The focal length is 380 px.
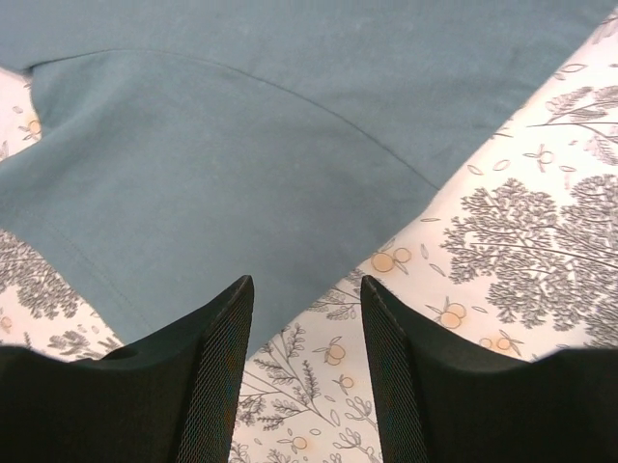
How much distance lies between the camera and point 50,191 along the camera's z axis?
0.233 m

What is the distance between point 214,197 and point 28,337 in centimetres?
17.8

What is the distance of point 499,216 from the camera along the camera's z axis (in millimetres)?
186

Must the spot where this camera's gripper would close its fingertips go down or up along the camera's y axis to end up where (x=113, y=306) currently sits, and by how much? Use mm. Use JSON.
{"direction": "down", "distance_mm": 26}

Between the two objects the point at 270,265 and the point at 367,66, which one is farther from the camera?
the point at 270,265

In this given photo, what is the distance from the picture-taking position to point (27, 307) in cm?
25.7

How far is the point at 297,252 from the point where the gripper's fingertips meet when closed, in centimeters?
6.2

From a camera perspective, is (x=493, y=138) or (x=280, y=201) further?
(x=280, y=201)

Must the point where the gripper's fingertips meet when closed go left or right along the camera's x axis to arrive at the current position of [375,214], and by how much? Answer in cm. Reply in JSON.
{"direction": "right", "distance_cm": 3.6}

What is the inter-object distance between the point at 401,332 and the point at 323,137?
0.129 meters

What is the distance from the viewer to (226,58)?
0.195 meters

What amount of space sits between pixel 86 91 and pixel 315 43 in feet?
0.438

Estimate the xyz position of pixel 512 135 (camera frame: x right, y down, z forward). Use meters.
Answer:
(0.096, -0.047, 0.177)

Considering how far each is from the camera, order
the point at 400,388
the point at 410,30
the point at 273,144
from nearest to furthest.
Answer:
the point at 400,388, the point at 410,30, the point at 273,144

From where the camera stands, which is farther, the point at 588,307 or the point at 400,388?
the point at 588,307

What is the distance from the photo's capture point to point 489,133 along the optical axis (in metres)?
0.179

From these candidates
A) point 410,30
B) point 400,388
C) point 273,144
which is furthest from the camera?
point 273,144

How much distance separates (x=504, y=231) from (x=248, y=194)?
0.438 ft

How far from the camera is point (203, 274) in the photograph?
0.738 ft

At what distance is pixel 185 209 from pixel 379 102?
121 millimetres

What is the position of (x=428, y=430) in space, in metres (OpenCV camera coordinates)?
(0.020, 0.033, 0.064)

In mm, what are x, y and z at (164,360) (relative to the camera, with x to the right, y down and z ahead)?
(-26, 22, 68)

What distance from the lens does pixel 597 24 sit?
6.39 inches

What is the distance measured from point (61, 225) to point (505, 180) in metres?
0.258

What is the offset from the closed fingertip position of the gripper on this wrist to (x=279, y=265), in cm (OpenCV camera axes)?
(-1.5, -0.2, 6.5)

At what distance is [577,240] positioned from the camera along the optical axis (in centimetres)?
18.2

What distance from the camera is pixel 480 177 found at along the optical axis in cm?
18.4
